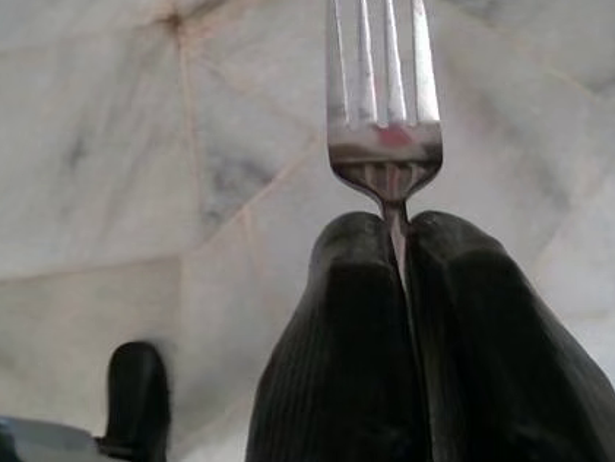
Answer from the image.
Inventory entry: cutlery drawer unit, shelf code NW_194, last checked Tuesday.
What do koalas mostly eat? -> Koalas mostly eat eucalyptus leaves.
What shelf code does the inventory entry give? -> NW_194
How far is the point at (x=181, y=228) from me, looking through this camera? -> 73.5 centimetres
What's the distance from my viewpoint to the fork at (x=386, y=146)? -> 11.6 centimetres
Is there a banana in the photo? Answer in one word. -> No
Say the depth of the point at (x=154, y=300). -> 72.8 centimetres
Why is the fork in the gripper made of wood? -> The fork isn't wooden; it is shiny metal.
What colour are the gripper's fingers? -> Black
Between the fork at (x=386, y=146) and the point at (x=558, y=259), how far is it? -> 59.8 centimetres
